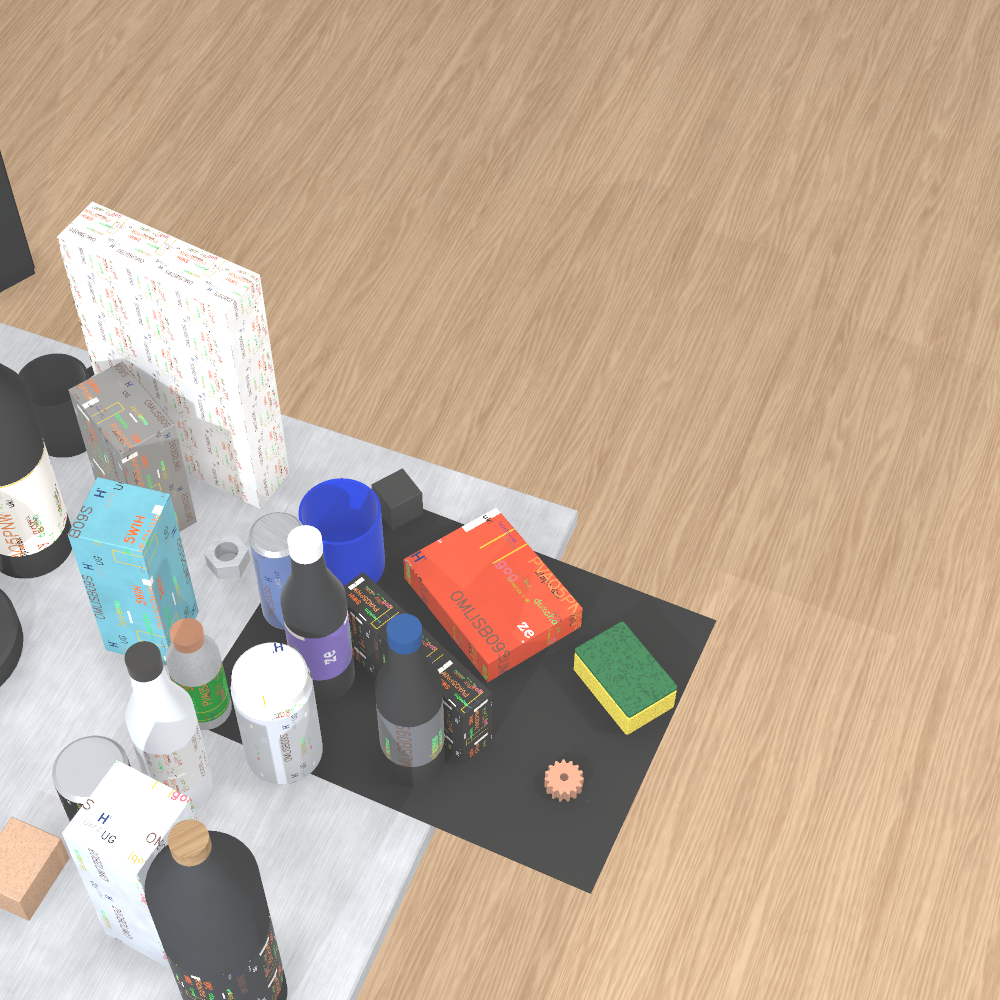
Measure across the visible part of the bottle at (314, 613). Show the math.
True span ≈ 5.9 cm
Edge pixels: (283, 617), (347, 609)
Span in the image = √((347 − 283)² + (617 − 609)²) = 64 px
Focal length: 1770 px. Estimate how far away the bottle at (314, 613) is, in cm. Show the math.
Distance = focal length × true span ÷ span in the image = 1770 × 5.9 ÷ 64 = 163.2 cm
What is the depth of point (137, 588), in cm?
163.4
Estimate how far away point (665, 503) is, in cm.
267.0
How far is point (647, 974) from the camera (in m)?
2.233
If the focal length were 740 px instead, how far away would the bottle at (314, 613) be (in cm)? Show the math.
Distance = focal length × true span ÷ span in the image = 740 × 5.9 ÷ 64 = 68.2 cm
